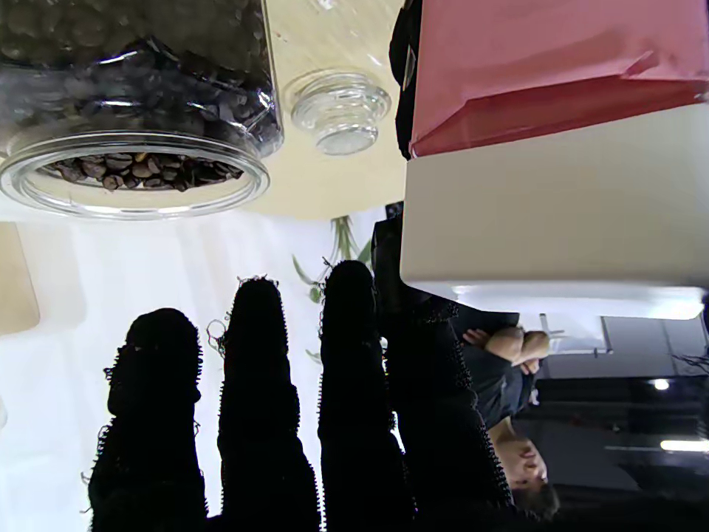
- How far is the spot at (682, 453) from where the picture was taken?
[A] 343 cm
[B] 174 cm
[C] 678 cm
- [A]
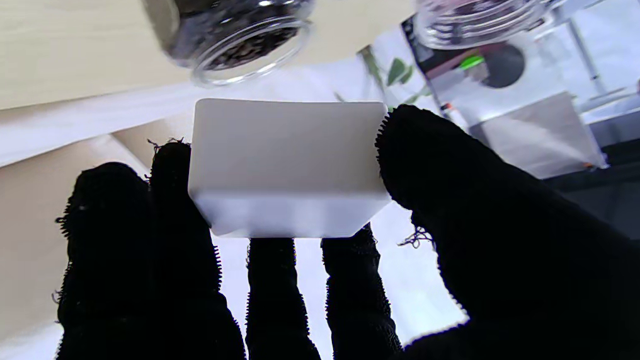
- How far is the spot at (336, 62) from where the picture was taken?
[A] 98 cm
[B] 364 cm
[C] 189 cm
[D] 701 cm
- [A]
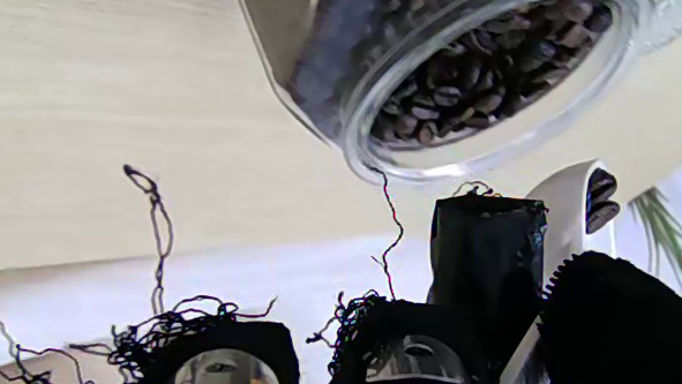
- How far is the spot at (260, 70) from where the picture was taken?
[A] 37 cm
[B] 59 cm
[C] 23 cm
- [A]
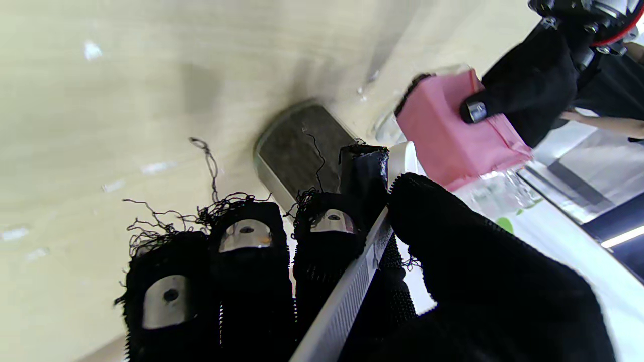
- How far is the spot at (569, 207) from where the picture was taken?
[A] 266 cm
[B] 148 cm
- [A]
